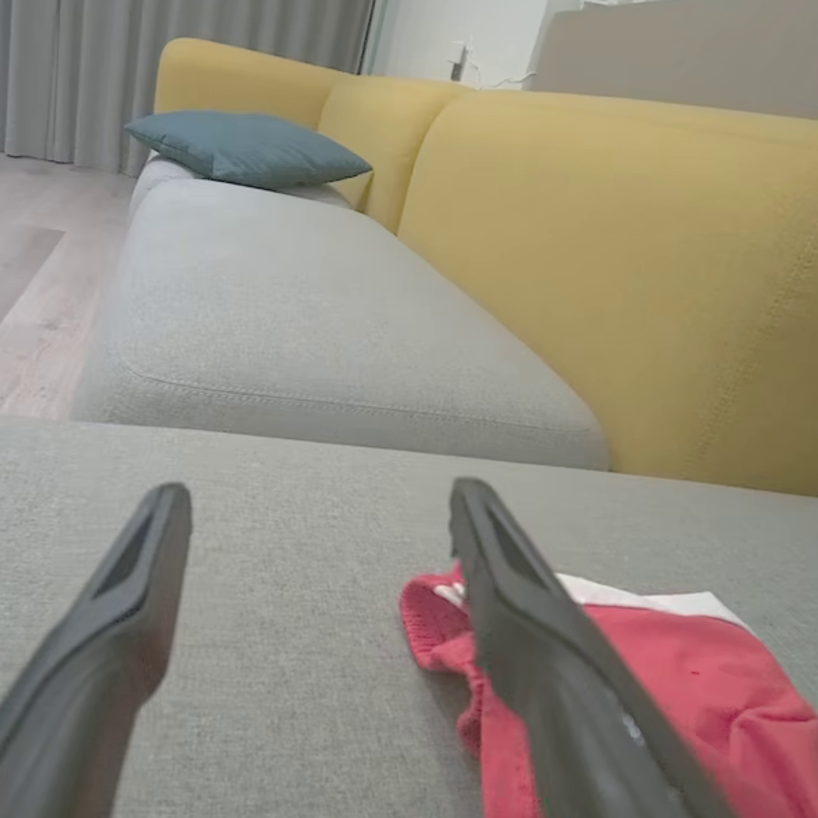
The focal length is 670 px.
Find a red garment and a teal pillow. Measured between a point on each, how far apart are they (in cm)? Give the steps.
Red garment: pixel (787, 768), depth ~ 21.5 cm
Teal pillow: pixel (252, 149), depth ~ 158.3 cm
Gap across the image ~ 86.3 cm
Depth gap = 158.3 - 21.5 = 136.8 cm
Distance = sqrt(gap across the image**2 + depth gap**2) = sqrt(86.3**2 + 136.8**2) = 161.7 cm
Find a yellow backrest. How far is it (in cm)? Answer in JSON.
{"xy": [744, 266], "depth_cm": 63.9}
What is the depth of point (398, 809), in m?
0.226
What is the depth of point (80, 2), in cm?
305.2
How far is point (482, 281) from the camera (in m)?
1.152
